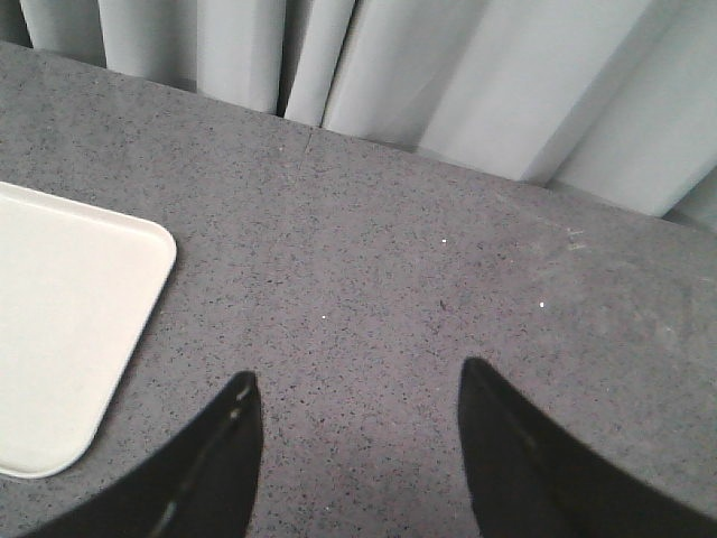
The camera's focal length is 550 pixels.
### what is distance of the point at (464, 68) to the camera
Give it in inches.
Its depth is about 22.5 in.

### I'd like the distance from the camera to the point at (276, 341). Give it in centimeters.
It's about 46.2 cm away.

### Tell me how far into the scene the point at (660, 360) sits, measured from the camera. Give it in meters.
It's 0.531 m away.

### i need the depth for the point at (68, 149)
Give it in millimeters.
Roughly 531 mm.

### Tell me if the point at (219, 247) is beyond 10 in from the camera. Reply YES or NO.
YES

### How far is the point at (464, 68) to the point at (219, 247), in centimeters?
The distance is about 30.8 cm.

